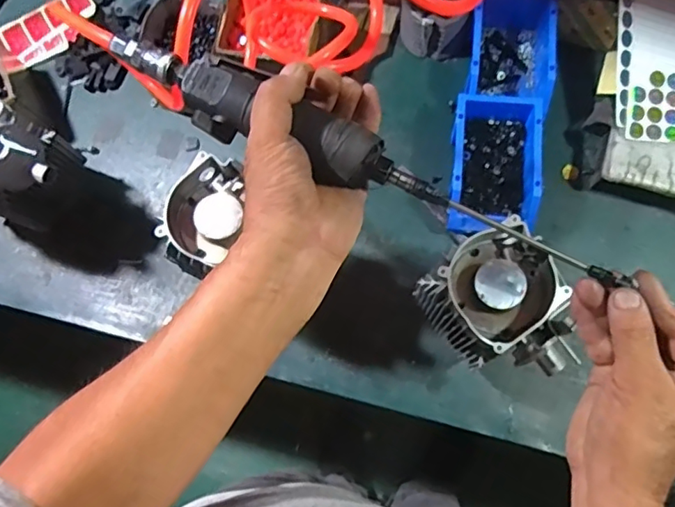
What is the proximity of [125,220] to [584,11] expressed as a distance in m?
0.719

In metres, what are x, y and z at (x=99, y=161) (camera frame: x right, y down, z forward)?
(-0.342, -0.133, 0.808)

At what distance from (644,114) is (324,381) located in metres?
0.557

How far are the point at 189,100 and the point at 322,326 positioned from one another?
1.405 ft

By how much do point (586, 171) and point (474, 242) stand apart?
0.315 metres

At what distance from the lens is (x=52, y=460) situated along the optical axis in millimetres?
328

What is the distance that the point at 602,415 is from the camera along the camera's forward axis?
0.334m

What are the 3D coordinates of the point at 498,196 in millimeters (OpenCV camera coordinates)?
(225, -79, 751)

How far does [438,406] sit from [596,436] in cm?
38.6

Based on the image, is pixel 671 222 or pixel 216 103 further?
pixel 671 222

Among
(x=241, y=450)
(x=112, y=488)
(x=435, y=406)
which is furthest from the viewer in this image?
(x=241, y=450)

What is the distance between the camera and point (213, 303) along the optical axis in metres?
0.344

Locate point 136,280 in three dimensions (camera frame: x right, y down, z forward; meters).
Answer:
(-0.281, 0.038, 0.785)

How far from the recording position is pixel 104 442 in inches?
12.94

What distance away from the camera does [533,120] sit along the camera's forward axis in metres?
0.723

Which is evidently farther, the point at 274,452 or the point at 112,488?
the point at 274,452

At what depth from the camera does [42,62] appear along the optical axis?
878mm

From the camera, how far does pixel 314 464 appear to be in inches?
53.45

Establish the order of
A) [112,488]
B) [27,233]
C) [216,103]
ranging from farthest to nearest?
[27,233] → [216,103] → [112,488]

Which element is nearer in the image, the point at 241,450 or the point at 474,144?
the point at 474,144

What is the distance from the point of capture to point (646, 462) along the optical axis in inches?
12.47

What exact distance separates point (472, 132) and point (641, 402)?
520 mm

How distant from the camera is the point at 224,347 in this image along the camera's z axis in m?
0.342
